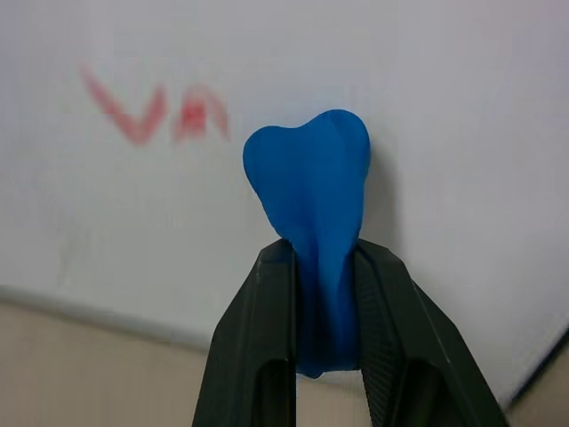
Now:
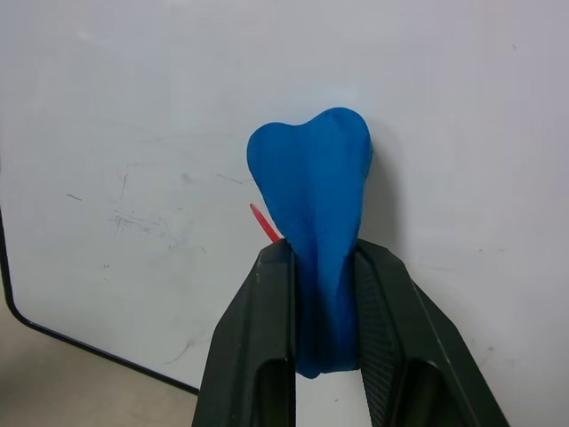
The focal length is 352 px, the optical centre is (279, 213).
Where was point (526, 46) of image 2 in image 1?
out of view
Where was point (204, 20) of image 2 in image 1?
out of view
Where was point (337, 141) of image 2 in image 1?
moved
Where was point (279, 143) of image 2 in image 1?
moved
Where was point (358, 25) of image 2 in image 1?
out of view
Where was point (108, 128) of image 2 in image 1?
out of view
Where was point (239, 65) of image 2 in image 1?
out of view
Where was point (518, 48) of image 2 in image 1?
out of view
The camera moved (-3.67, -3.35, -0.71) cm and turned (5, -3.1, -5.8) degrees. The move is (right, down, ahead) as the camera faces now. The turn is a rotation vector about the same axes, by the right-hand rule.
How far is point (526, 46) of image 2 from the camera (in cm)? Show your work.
Match in image 1: out of view, so can't triangulate
Estimated depth ≈ 9.5 cm
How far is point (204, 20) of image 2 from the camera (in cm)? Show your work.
Match in image 1: out of view, so can't triangulate
Estimated depth ≈ 11.3 cm
